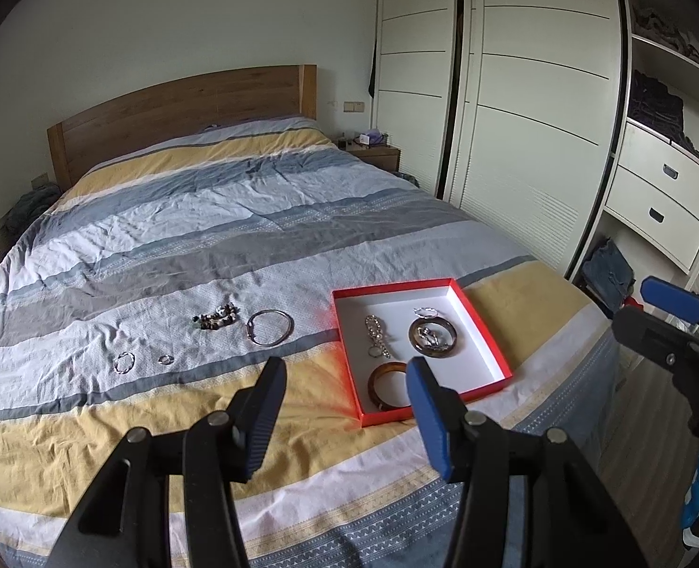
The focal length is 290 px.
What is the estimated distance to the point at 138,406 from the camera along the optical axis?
11.05 inches

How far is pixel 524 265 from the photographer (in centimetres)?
58.0

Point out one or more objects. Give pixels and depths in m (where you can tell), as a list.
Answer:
- dark bangle (432, 337)
- dark bead bracelet (215, 319)
- amber bangle (386, 379)
- silver chain (376, 334)
- silver bangle (269, 327)
- striped cover (208, 233): 0.643 m

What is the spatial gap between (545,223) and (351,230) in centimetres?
99.2

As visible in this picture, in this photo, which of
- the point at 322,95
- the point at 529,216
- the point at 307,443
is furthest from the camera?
the point at 322,95

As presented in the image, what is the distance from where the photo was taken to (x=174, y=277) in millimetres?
494

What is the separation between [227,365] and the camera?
1.178ft

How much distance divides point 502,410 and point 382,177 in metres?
0.872

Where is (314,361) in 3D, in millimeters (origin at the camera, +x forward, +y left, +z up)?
(375, 47, -104)

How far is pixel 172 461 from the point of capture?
5.9cm

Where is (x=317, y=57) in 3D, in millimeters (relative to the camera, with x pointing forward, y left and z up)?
(1540, 215, 1561)

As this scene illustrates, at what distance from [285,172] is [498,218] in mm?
1061

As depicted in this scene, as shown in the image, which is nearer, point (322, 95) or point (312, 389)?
point (312, 389)

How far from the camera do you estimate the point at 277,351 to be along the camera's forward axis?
384 mm

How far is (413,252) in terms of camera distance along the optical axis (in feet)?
1.912

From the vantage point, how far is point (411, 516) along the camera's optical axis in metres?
0.215

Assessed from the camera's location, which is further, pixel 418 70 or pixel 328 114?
pixel 328 114

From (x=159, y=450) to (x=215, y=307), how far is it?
418 millimetres
